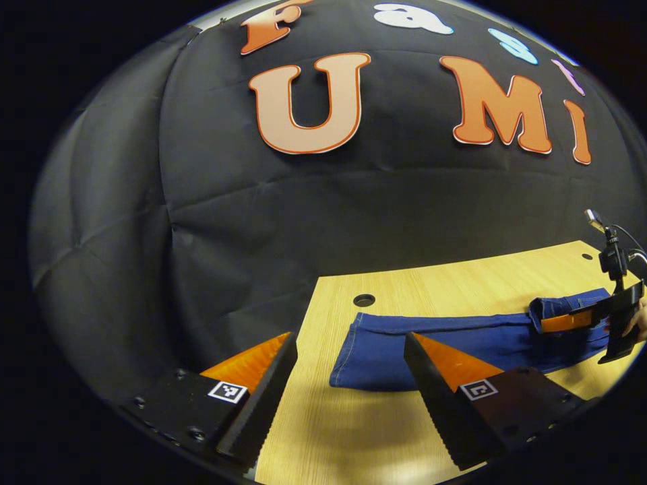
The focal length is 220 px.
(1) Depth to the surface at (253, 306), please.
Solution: 62.8 centimetres
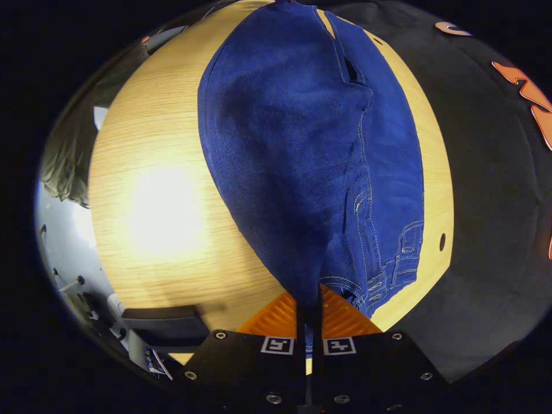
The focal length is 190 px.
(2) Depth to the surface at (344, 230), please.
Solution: 16.2 centimetres
